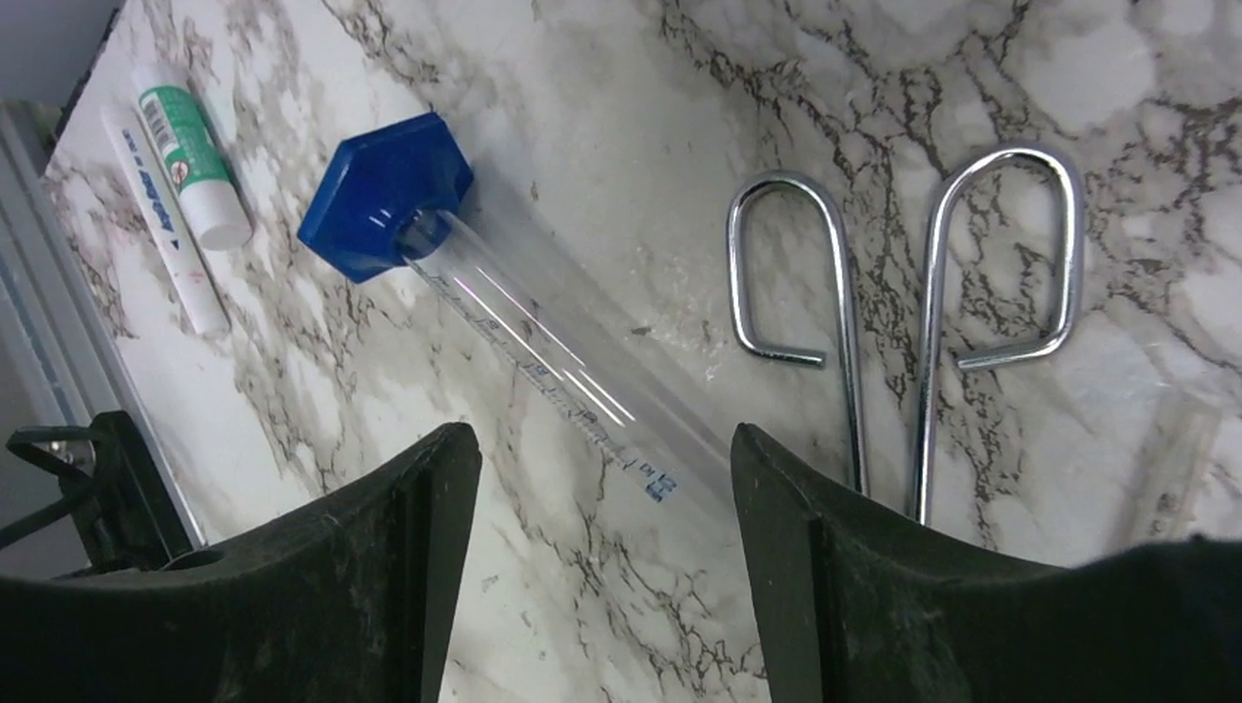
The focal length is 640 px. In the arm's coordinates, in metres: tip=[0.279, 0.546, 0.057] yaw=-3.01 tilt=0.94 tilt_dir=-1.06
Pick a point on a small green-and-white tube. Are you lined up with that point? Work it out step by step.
Small green-and-white tube: at (191, 147)
Spot straight below the gripper: (663, 418)
Offset right in the image ≈ -0.194 m
Offset up in the image ≈ 0.101 m
Image right, in the arm's axes = (cos(yaw), sin(yaw)) = (cos(-3.01), sin(-3.01)) = (-0.991, -0.131)
Image up, in the arm's axes = (-sin(yaw), cos(yaw)) = (0.131, -0.991)
Move = offset right · image right + offset up · image up = -0.194 · (-0.991, -0.131) + 0.101 · (0.131, -0.991) = (0.205, -0.075) m
Target = tip + move = (0.279, 0.546) + (0.205, -0.075) = (0.484, 0.471) m
Length of the move = √(0.205² + (-0.075)²) = 0.218 m
Lined up (within 0.02 m)? 0.218 ≥ 0.02, so no
